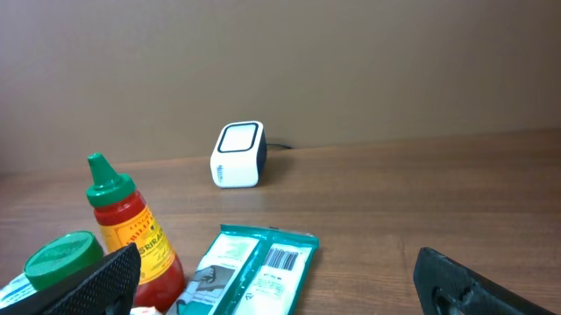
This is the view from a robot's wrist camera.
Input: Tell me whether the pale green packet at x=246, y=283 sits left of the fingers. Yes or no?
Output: yes
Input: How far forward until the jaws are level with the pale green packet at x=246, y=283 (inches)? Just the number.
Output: 5.8
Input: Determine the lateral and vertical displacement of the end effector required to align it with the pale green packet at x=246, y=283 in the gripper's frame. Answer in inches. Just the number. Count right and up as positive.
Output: [-1.3, -6.9]
